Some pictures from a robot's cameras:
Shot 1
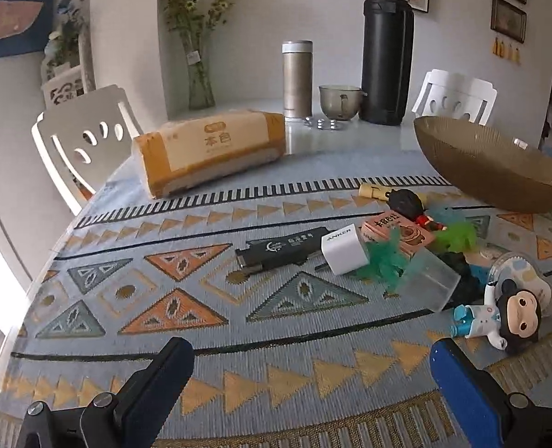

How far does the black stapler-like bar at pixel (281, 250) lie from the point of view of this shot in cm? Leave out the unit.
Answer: 22.4
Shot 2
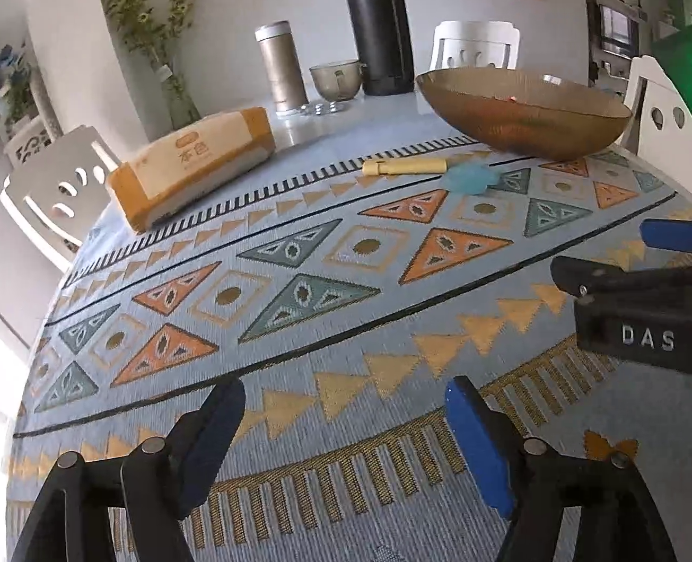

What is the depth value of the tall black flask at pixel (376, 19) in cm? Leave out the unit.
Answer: 46.8
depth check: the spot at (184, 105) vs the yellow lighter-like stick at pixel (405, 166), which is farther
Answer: spot at (184, 105)
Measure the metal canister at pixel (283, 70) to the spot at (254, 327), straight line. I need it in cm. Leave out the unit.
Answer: 55.6
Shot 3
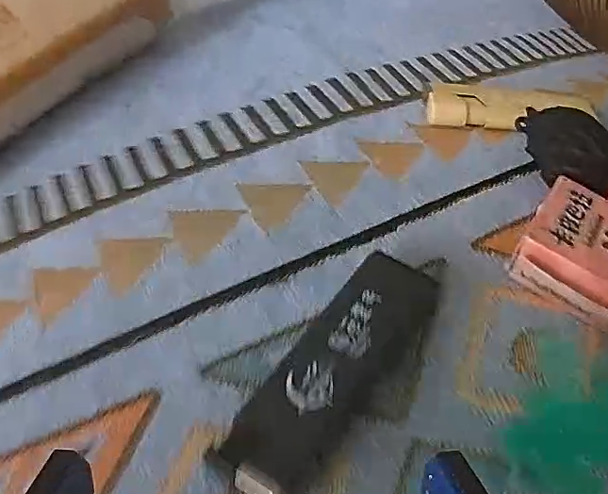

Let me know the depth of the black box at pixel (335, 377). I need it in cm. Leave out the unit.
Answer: 14.6
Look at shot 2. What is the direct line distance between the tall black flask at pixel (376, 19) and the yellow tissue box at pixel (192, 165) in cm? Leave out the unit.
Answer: 45.8
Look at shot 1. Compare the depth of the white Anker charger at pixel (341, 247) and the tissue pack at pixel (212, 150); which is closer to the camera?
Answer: white Anker charger
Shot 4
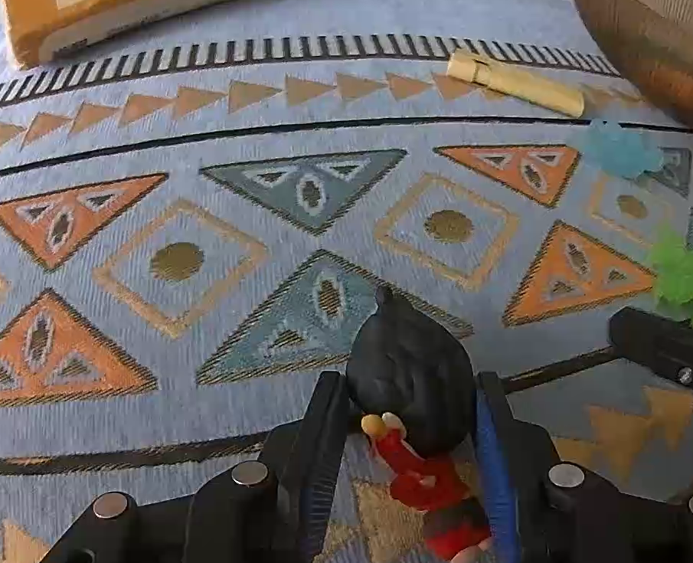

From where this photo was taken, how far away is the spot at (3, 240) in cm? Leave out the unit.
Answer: 15.0
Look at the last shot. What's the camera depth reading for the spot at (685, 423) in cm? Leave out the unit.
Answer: 13.3
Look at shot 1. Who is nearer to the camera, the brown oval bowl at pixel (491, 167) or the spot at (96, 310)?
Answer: spot at (96, 310)
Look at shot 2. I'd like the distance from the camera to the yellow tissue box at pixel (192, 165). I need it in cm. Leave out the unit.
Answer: 31.1
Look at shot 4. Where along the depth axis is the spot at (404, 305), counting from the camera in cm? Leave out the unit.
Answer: 12.5
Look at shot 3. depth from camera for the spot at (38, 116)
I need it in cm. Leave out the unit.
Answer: 23.6
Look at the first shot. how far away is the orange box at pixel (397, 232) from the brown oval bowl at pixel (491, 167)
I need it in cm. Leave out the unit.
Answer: 13.6
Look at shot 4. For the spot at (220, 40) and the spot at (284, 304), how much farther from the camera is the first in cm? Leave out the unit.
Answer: 8.9
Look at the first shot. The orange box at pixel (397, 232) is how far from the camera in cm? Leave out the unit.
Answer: 22.3
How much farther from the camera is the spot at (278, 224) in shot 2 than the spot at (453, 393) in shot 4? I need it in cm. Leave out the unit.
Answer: 15.8
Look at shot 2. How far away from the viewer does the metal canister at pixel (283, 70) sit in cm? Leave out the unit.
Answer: 52.6
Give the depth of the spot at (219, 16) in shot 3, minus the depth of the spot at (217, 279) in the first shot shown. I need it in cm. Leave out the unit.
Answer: 8.7
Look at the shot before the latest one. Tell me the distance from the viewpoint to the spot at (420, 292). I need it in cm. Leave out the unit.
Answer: 16.5
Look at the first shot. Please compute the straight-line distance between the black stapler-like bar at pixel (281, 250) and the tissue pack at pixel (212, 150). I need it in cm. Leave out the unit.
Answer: 18.6
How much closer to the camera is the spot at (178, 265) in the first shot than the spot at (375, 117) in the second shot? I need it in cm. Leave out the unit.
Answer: 22.2
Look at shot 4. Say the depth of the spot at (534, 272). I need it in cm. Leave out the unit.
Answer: 16.5
